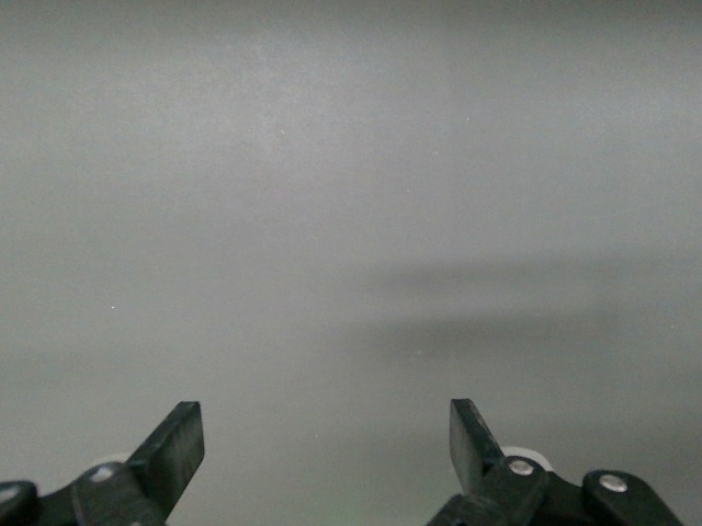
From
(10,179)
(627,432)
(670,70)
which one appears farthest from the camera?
(627,432)

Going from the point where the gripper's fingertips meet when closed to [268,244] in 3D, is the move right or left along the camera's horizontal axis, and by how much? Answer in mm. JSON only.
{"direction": "left", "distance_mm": 97}

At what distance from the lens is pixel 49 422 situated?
59.0cm

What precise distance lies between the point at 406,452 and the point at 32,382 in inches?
20.59

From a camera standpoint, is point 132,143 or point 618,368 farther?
point 618,368

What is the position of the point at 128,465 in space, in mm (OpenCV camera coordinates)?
(-62, 54, 115)

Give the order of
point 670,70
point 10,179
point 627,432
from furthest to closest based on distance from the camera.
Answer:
1. point 627,432
2. point 10,179
3. point 670,70

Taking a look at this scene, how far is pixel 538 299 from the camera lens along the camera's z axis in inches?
21.12

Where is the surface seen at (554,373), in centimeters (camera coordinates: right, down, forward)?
(26.3, 13.9, 55.7)

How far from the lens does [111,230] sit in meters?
0.531

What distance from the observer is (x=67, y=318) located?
0.557 metres

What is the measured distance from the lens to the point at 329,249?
52.9 cm

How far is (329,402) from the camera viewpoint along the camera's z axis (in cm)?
57.4

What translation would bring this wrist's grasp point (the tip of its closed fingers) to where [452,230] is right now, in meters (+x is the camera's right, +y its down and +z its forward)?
(0.130, -0.108, 0.356)

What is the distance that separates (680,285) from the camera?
52.8 centimetres

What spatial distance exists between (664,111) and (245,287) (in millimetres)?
540

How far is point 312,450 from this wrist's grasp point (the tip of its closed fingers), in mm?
470

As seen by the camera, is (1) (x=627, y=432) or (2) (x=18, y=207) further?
(1) (x=627, y=432)

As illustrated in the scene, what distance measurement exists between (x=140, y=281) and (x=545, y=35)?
567 millimetres

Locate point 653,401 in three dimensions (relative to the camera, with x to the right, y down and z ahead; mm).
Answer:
(399, 179, 562)

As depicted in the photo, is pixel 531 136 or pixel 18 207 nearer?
pixel 531 136

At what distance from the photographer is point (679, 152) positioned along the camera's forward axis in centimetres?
49.5

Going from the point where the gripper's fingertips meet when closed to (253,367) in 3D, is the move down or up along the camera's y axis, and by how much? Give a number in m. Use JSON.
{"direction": "down", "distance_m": 0.071}

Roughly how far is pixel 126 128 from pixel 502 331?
52.8 centimetres

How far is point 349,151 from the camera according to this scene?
50.4 cm

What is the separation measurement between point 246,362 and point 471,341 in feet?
0.973

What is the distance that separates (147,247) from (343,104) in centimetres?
30.1
